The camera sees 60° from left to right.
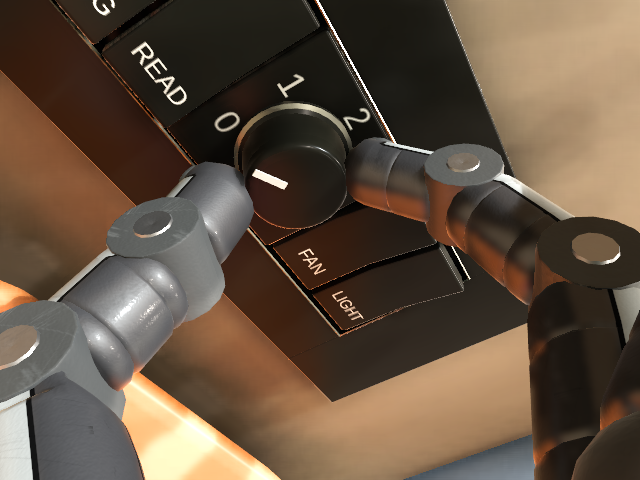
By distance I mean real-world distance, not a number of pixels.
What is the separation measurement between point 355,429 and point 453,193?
0.159 metres

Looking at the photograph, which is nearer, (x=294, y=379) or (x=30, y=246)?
(x=30, y=246)

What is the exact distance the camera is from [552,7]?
133 millimetres

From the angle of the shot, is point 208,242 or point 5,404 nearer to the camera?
point 5,404

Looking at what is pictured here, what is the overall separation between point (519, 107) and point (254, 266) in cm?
8.7

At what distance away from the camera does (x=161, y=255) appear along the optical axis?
0.105 meters

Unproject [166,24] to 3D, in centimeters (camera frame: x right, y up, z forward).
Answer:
(-3.2, 4.5, 11.7)

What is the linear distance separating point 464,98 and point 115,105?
8.4 centimetres

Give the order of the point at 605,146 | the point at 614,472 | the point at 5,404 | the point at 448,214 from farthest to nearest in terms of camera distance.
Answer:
the point at 605,146
the point at 448,214
the point at 5,404
the point at 614,472

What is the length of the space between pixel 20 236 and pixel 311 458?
6.26 inches

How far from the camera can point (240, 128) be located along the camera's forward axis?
136mm

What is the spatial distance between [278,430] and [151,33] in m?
0.173

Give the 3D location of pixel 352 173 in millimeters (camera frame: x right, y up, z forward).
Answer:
(7, 15, 126)

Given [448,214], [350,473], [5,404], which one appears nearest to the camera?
[5,404]

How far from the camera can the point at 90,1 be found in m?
0.111

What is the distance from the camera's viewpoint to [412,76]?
0.132m

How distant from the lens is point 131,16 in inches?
4.53

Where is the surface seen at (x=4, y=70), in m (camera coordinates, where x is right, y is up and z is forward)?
(-0.070, 0.038, 0.123)

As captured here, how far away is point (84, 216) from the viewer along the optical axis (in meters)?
0.159

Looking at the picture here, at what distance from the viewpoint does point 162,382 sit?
209mm

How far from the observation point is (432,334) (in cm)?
19.3

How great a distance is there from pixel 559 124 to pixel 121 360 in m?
0.127
